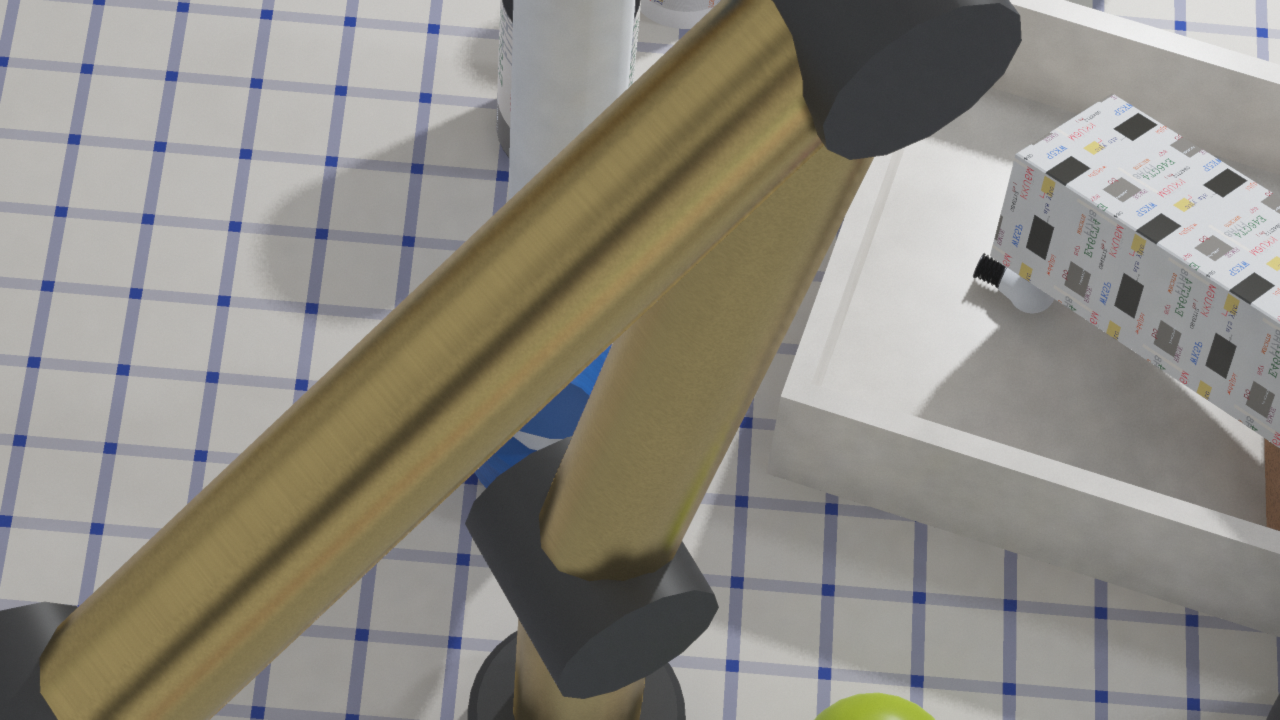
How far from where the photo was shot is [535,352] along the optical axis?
1057 mm

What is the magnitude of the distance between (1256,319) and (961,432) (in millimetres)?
141

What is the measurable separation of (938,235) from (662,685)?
297mm

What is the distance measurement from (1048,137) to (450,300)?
54.9 cm

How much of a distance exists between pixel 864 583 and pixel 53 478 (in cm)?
38.1

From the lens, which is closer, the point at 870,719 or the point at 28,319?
the point at 870,719

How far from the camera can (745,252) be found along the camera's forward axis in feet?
3.72

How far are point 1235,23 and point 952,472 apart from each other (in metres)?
0.35

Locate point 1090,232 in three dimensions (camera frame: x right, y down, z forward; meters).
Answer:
(0.206, -0.058, 1.518)

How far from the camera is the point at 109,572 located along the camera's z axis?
60.09 inches

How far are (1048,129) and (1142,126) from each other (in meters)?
0.12

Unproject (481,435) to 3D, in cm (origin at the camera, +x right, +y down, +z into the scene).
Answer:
(-5.1, 2.4, 106.6)

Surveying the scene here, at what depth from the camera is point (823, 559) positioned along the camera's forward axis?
1.55 meters

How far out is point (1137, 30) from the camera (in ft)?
5.31

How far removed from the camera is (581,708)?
1.40 meters

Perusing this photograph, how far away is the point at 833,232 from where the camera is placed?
114.2 centimetres

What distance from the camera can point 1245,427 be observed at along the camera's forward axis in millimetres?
1595

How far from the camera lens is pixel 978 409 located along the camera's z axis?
1.59 meters

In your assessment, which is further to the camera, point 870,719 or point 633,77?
point 633,77

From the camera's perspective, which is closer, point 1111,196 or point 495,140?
point 1111,196

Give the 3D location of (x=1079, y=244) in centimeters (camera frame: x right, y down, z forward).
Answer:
(20.2, -5.3, 152.7)
